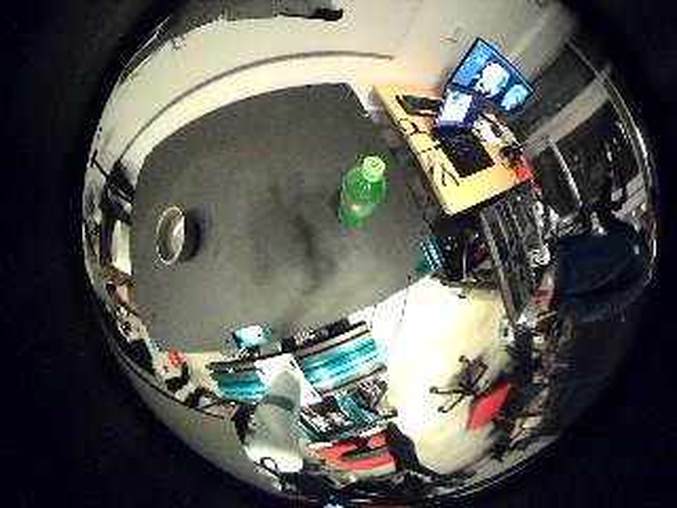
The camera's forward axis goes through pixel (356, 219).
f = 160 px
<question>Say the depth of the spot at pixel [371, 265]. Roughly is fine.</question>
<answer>15 in.</answer>
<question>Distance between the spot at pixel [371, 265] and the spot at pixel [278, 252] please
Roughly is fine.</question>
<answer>9 in.</answer>
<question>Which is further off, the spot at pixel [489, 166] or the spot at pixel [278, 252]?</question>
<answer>The spot at pixel [489, 166].</answer>
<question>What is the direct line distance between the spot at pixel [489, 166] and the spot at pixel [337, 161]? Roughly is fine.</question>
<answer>30 in.</answer>
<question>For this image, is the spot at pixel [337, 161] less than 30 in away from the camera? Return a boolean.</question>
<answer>True</answer>
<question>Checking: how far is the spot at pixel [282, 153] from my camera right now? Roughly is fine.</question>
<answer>18 in.</answer>
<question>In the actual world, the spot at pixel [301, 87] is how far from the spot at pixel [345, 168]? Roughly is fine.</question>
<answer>21 in.</answer>
